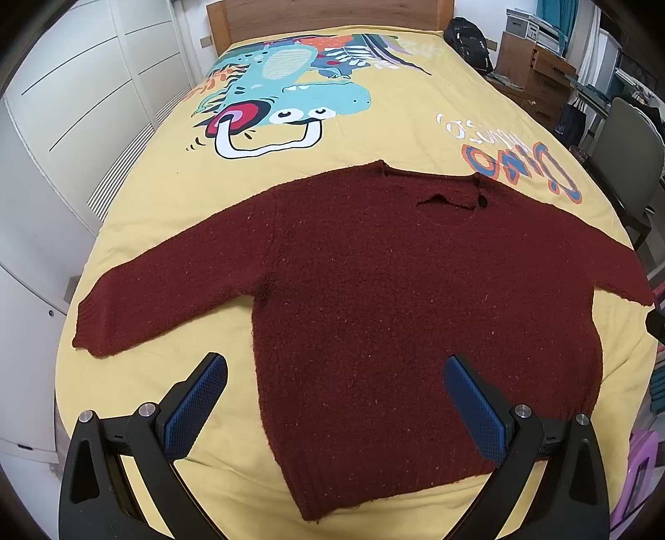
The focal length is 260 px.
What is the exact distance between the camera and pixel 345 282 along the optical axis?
29.7 centimetres

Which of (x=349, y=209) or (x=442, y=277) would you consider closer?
(x=442, y=277)

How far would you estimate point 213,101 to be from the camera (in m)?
0.647

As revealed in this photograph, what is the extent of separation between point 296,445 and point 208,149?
0.599 m

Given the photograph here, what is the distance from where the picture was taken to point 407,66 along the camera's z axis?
0.756m

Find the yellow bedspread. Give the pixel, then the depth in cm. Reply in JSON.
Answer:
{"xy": [374, 137], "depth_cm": 45.0}

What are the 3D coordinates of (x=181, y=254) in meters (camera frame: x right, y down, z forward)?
(-0.226, -0.039, 0.327)

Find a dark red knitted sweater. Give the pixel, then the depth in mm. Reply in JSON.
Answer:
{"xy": [374, 283], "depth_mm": 295}

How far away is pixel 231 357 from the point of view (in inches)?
10.72

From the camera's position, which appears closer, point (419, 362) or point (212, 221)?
point (419, 362)

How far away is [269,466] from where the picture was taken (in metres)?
0.214

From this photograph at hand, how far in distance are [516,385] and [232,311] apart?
35.4cm

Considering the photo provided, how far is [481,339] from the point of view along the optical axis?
255 mm

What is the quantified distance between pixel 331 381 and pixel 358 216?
0.696 feet

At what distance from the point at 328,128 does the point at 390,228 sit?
0.305 metres

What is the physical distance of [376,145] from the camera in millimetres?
436

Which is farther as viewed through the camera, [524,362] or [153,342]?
[153,342]

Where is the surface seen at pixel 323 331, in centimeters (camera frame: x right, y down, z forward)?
(-1.3, 5.4, 27.1)

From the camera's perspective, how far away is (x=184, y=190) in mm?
423
